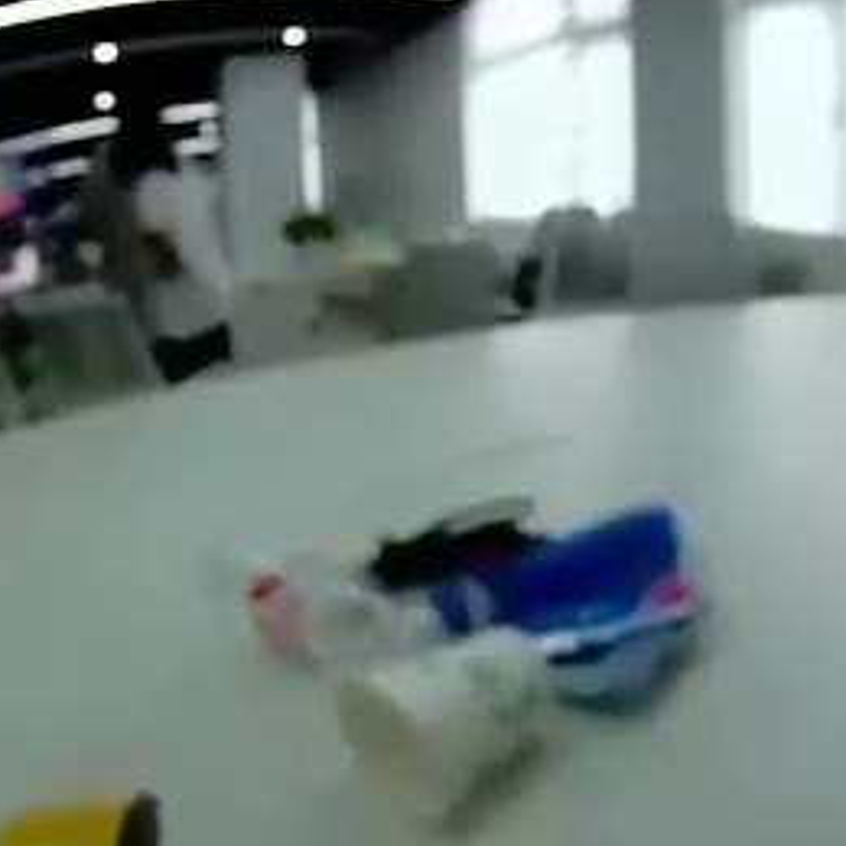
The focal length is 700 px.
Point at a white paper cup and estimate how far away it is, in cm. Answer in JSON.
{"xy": [434, 720], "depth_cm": 27.2}
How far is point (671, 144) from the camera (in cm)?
294.9
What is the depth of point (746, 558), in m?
0.499
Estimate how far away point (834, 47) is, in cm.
208.5
